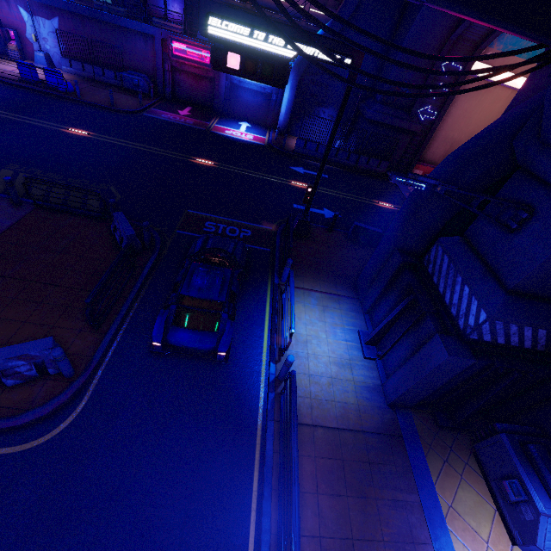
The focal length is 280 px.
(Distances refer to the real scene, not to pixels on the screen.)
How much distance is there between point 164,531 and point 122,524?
2.58 feet

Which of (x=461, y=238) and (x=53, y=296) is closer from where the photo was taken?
(x=461, y=238)

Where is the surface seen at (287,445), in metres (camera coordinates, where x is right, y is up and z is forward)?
(0.30, -4.13, 6.68)

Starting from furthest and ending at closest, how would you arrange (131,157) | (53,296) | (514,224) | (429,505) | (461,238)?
1. (131,157)
2. (53,296)
3. (461,238)
4. (429,505)
5. (514,224)

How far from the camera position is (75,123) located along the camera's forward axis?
1720 centimetres

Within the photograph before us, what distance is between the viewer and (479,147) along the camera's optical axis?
7.34 meters

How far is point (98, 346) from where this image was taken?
24.2ft

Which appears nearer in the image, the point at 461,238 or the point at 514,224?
the point at 514,224

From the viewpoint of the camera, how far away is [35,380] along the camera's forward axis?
21.2 ft

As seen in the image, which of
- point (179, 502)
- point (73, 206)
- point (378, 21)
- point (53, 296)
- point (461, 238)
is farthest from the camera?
point (378, 21)

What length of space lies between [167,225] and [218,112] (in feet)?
61.1

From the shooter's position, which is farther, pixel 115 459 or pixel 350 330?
pixel 350 330

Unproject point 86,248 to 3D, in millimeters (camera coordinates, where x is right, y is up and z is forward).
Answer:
(-6693, 961, 9758)

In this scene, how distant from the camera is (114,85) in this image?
78.3ft

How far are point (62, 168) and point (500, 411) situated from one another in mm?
19965

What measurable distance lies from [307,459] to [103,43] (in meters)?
31.5

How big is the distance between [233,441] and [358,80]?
26.2m

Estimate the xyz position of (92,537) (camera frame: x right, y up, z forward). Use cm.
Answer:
(-334, -479, 504)

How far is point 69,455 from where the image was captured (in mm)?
5781

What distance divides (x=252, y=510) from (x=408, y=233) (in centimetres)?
840

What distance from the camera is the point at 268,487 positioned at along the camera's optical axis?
6.00 meters

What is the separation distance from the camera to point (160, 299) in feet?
30.0

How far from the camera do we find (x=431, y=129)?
2147 cm
